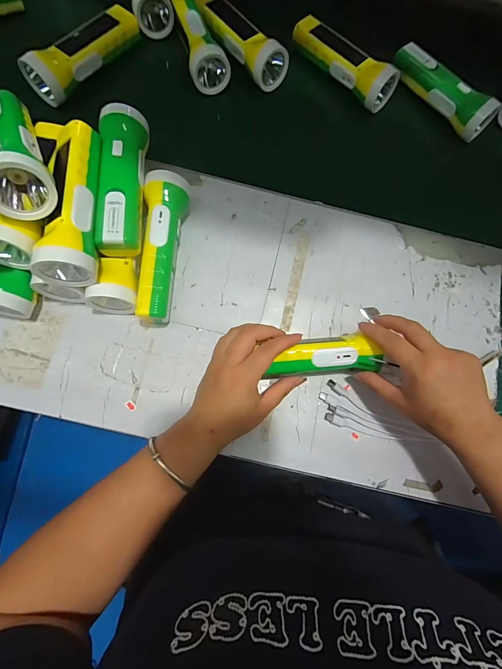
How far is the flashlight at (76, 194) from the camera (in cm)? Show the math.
Endpoints: (83, 121), (60, 285)
Real size ≈ 15.8 cm
Size in pixels = √((83 - 60)² + (285 - 121)²) = 166 px
Focal length ≈ 310 px
Distance from the camera = focal length × real size / size in pixels = 310 × 15.8 / 166 = 29.5 cm
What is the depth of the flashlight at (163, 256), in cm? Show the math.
Endpoints: (168, 170), (157, 324)
Real size ≈ 17.6 cm
Size in pixels = √((168 - 157)² + (324 - 170)²) = 154 px
Distance from the camera = focal length × real size / size in pixels = 310 × 17.6 / 154 = 35.4 cm
